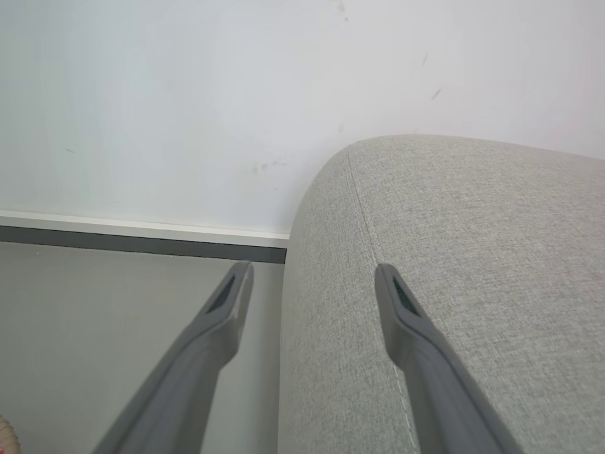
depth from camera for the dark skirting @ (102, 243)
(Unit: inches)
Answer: 22.8 inches
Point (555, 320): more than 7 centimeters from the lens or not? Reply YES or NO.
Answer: YES
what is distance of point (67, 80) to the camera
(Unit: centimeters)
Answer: 41.4 centimeters
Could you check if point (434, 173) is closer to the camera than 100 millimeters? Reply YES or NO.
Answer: NO
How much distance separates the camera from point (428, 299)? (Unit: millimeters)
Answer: 152 millimeters
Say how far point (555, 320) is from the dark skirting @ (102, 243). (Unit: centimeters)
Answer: 65.8 centimeters
